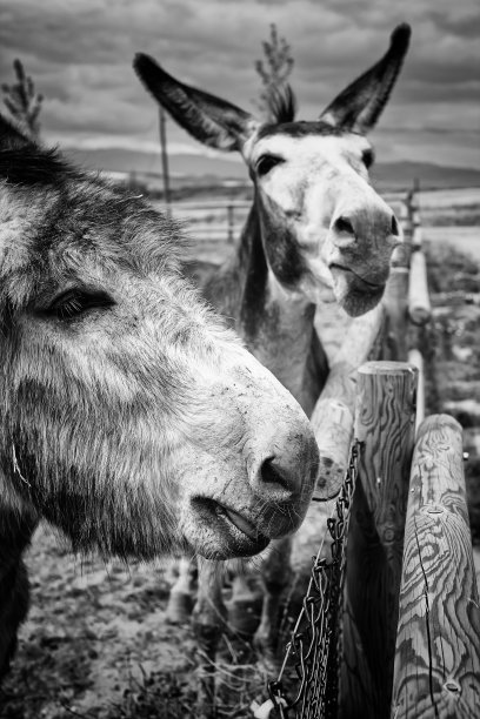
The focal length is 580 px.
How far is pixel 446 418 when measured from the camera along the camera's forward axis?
2234mm

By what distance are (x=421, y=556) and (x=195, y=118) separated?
295 centimetres

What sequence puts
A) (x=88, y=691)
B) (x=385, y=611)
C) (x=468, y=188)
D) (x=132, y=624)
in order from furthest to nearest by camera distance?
(x=468, y=188), (x=132, y=624), (x=88, y=691), (x=385, y=611)

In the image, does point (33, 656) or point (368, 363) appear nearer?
point (368, 363)

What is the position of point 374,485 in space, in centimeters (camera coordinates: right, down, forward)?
(48, 45, 208)

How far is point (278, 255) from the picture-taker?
3131 mm

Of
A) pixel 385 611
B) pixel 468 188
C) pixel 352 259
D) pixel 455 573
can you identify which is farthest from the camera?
pixel 468 188

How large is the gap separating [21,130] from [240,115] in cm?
169

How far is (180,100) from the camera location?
135 inches

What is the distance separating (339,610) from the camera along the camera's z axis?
7.79ft

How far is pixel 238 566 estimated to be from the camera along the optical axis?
171cm

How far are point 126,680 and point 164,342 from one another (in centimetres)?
279

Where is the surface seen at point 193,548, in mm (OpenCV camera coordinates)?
(-117, 477, 1472)

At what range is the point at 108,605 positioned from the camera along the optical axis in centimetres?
420

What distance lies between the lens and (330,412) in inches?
91.4

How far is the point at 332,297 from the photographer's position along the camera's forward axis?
2.96 m

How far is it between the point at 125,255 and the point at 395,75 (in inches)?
118

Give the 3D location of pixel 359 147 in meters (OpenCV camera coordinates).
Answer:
(0.65, -1.15, 3.16)

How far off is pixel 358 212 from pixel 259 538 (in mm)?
1667

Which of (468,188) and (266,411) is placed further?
(468,188)

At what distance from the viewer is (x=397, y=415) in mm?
2029

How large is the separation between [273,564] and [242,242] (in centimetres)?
191

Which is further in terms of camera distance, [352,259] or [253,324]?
[253,324]
